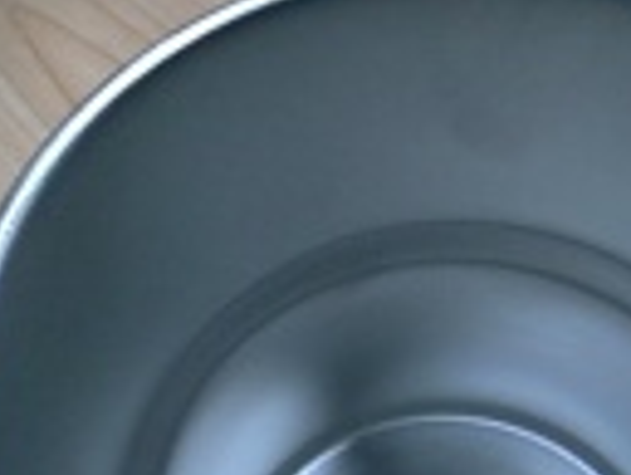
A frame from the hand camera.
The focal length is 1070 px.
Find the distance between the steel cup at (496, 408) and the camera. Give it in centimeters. 11.4 centimeters, roughly.
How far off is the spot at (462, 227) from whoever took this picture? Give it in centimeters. It's 9.7 centimeters away.
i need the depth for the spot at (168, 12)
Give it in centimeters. Close to 22.2 centimeters.
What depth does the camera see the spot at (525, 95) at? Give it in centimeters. It's roughly 8.8 centimeters from the lens.
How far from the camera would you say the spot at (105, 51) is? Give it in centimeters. It's roughly 21.7 centimeters from the lens.
